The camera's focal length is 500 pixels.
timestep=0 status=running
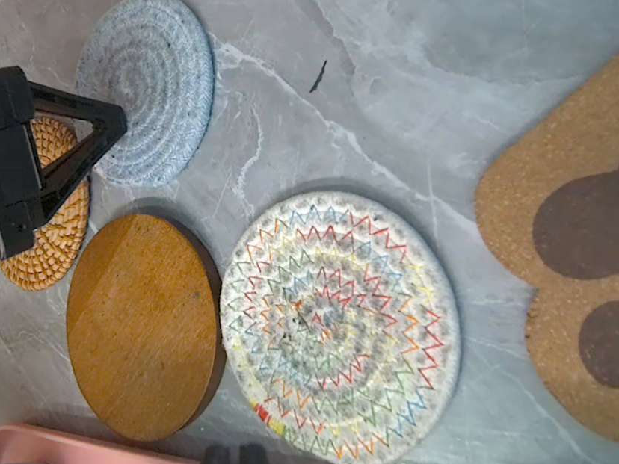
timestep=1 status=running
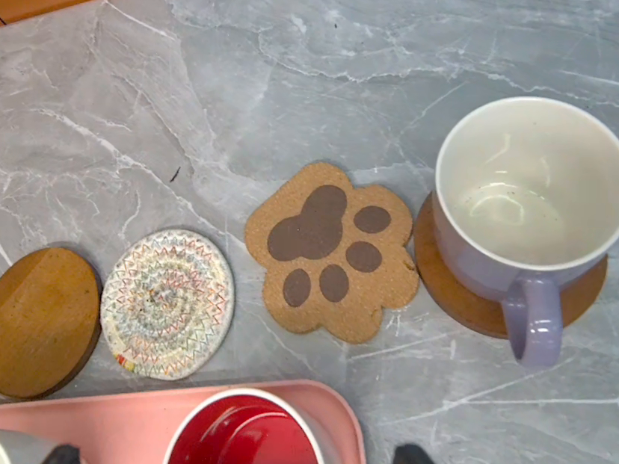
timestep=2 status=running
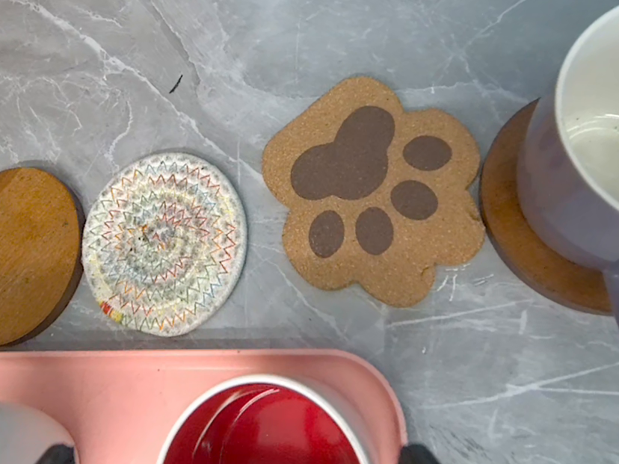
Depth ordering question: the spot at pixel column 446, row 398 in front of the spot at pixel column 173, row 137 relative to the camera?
Yes
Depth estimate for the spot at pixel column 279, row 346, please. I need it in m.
Approximately 0.281 metres
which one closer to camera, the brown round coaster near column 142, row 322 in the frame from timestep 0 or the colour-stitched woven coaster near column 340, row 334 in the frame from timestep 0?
The colour-stitched woven coaster
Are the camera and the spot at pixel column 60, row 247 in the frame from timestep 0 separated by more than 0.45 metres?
No
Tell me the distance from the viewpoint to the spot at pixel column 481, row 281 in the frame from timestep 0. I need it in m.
Approximately 0.200 metres
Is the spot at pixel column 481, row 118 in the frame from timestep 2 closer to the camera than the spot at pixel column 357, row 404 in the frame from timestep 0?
No
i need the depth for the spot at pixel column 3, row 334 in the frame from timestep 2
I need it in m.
Approximately 0.292 metres
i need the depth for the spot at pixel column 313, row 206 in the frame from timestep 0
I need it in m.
Approximately 0.220 metres
